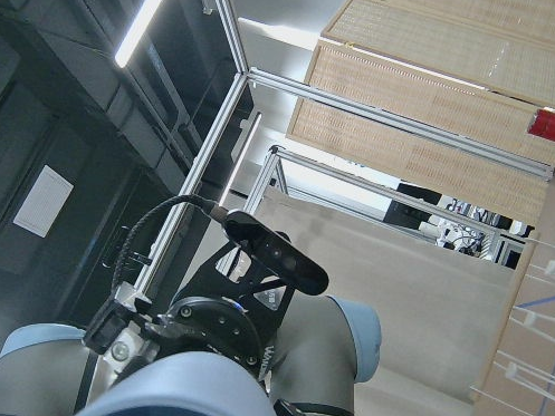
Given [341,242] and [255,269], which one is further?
[341,242]

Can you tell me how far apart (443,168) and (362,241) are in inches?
15.66

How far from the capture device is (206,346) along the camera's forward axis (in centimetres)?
33.6

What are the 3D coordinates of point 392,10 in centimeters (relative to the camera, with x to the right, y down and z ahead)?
(46.6, -80.5, 214.7)

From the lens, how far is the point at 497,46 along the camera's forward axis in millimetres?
2031

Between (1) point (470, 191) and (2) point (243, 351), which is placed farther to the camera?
(1) point (470, 191)

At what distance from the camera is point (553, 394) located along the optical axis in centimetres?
90.0

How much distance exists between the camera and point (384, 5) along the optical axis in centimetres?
216.9

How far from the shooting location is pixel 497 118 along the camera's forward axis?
1.85 metres

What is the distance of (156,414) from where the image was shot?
7.61 inches

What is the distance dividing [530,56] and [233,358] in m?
2.04

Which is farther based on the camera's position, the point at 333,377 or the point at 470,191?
the point at 470,191

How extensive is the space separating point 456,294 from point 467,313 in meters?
0.07

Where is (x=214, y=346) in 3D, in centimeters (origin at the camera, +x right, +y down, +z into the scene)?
(-4.2, 9.3, 34.0)

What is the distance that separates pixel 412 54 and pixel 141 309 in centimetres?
188.1

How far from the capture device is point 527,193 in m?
1.87

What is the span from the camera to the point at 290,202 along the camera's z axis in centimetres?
208.3

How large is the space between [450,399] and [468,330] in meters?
0.25

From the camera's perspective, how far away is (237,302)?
1.267ft

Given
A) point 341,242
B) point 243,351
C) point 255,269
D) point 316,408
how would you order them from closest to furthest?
1. point 243,351
2. point 255,269
3. point 316,408
4. point 341,242

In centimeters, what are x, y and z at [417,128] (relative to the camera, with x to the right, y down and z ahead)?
(38.5, -21.9, 145.7)

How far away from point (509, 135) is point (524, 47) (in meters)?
0.44

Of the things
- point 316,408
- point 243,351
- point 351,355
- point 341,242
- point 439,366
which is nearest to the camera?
point 243,351
